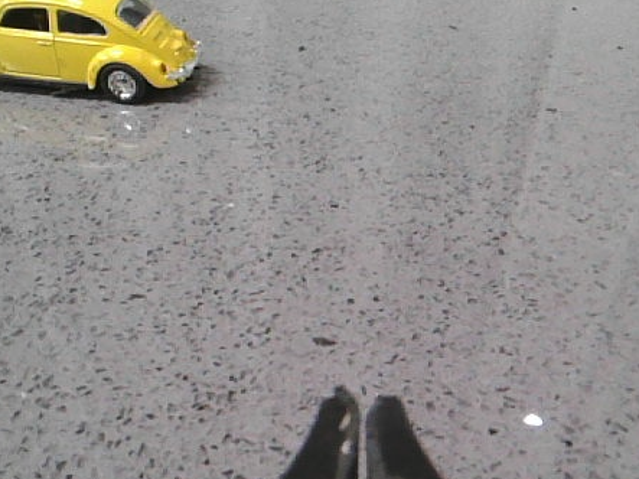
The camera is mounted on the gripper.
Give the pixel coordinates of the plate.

plate not found

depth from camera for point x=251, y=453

16.3 cm

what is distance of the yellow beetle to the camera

29.2 cm

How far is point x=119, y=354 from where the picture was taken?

18.7 cm

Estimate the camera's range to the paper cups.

not in frame

